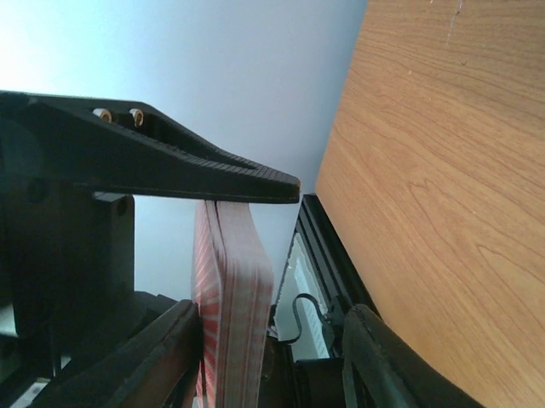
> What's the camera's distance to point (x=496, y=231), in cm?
19.7cm
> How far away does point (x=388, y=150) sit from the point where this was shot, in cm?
31.5cm
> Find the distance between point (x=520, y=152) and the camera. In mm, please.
185mm
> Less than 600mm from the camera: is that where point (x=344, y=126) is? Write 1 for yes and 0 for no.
1
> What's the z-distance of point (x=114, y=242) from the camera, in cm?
13.8cm
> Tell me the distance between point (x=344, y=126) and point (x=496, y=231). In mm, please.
248mm
